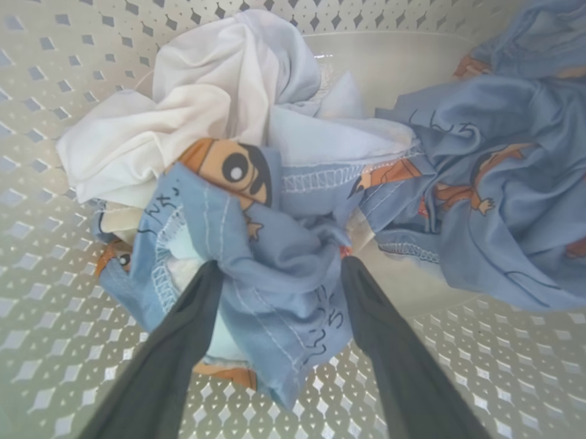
**Question:** Give the depth of the spot at pixel column 332, row 224 relative to the camera. No need to be exact.
**Answer:** 5 inches

**Question:** Find out if the spot at pixel column 157, row 131 is farther than 6 inches from the camera
**Answer:** nope

**Question:** Judging from the image, how far is the spot at pixel column 332, row 224 from the spot at pixel column 249, row 121? No need to be exact.
**Answer:** 2 inches

